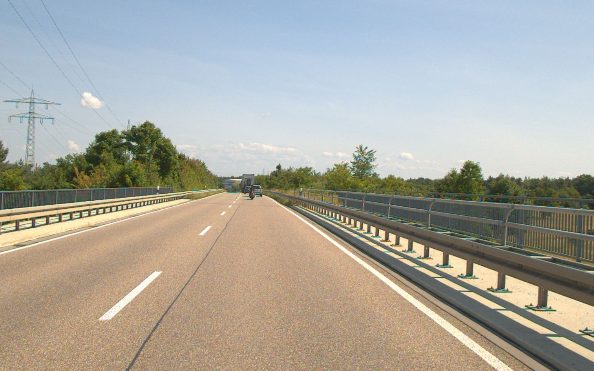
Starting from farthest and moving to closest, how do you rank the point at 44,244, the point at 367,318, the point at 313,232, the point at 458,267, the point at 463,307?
the point at 313,232
the point at 44,244
the point at 458,267
the point at 463,307
the point at 367,318

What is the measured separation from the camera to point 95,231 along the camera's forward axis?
19.0 m

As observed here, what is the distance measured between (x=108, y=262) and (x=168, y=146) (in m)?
63.1

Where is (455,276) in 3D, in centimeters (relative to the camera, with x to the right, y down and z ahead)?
(252, 138, 1019)

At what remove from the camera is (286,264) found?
1199 cm

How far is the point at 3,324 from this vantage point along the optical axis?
6703mm

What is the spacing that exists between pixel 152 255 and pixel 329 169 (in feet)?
216

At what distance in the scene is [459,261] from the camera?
12.2 metres

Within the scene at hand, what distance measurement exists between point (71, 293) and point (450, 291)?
5228mm

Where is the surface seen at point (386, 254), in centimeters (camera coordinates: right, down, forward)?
(186, 136, 1325)

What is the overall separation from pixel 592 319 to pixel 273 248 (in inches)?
344

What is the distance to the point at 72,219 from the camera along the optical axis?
22829 millimetres

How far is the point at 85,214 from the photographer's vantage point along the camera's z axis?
25677mm

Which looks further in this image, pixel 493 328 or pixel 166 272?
pixel 166 272

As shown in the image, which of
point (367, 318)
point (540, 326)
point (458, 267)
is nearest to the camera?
point (540, 326)

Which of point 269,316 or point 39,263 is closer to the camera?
point 269,316

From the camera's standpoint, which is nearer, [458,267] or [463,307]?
[463,307]

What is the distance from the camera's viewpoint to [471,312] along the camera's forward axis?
7.65 metres

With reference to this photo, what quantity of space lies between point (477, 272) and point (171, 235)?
10.2 metres

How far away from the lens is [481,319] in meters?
7.27

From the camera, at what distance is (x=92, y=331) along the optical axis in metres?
6.39

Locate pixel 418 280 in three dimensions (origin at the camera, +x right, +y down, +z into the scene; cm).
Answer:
(192, 144, 1016)

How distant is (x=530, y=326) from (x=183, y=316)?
377 centimetres
